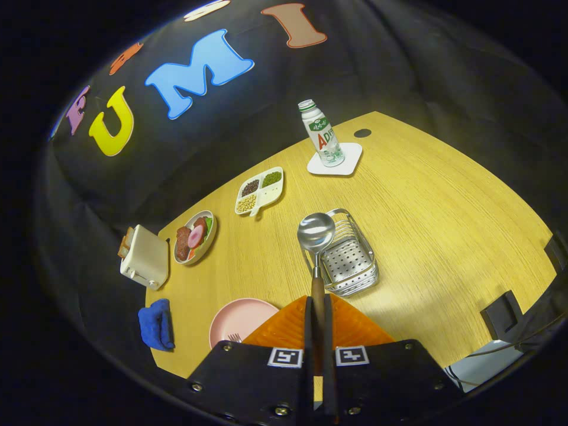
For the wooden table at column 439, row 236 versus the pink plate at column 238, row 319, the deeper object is the pink plate.
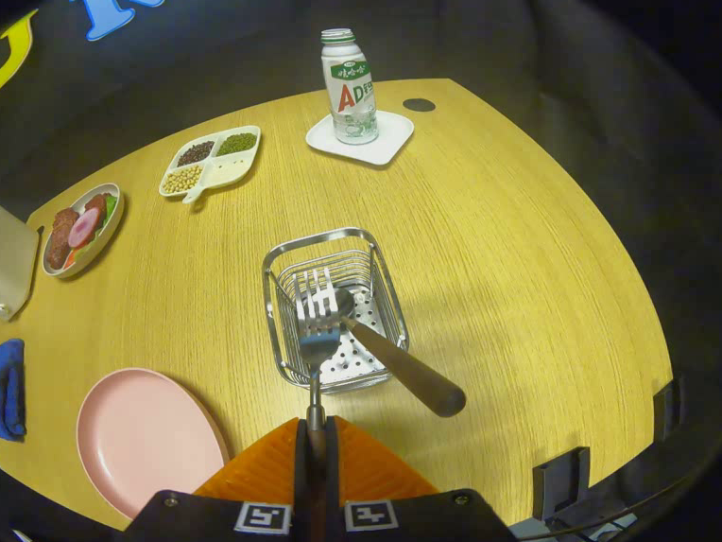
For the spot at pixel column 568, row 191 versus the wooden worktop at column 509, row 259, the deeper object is the spot at pixel column 568, row 191.
